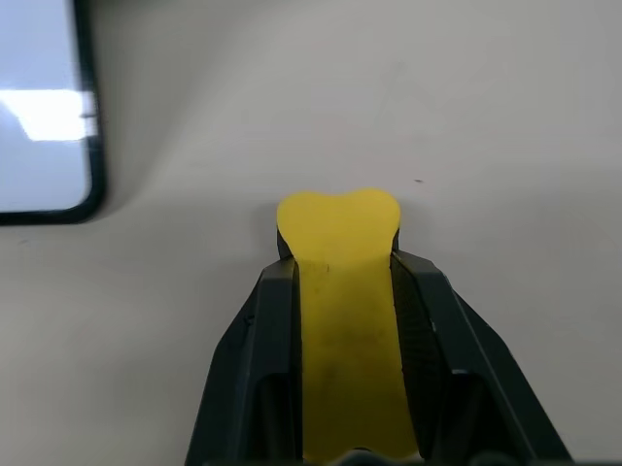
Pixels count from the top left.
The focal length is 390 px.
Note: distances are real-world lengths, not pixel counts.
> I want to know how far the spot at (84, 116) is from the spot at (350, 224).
approx. 7.9 cm
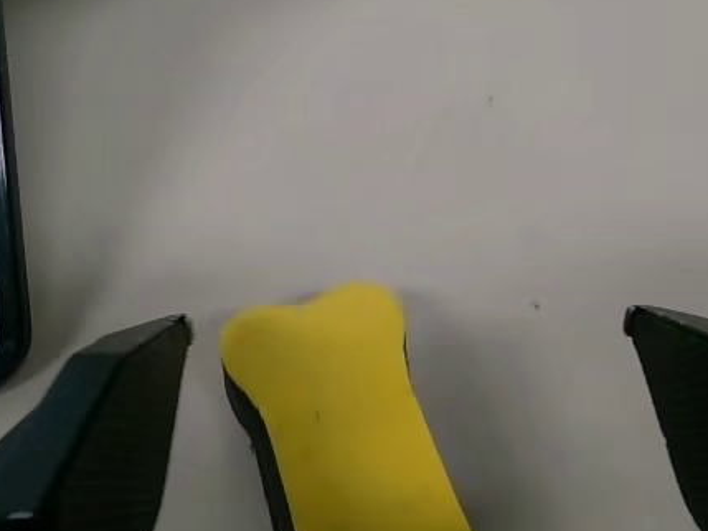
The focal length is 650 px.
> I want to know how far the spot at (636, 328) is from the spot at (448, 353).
approx. 4.0 cm
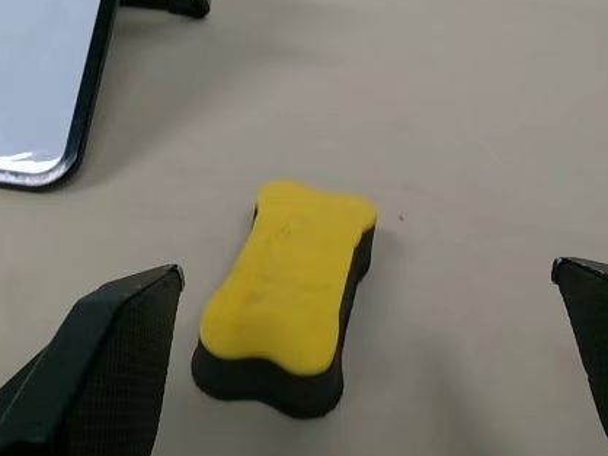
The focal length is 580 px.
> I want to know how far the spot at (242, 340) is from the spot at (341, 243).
approx. 4.3 cm
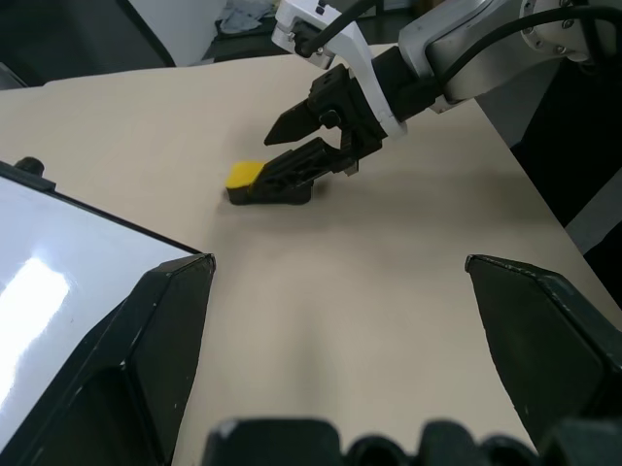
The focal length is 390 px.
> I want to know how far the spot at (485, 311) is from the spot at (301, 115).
approx. 21.9 cm
